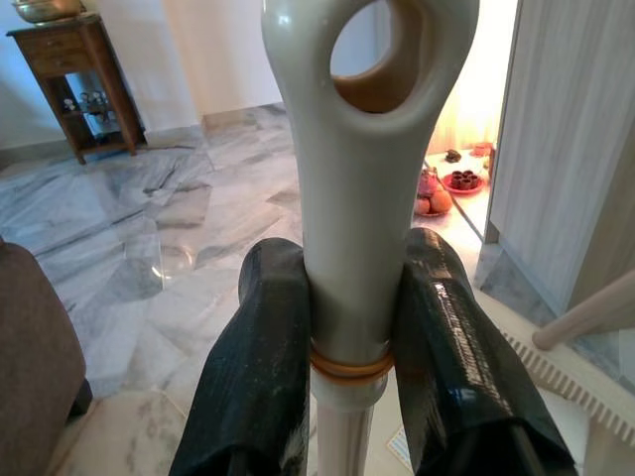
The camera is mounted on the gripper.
In the comparison between pixel (528,113) and the broom handle at (348,248), the closer to the camera is the broom handle at (348,248).
The z-distance from the camera to pixel (542,21) is 84 centimetres.
Pixel (386,180) is at a depth of 7 centimetres.
Straight-line distance, pixel (91,443) to pixel (381,244): 108 centimetres.
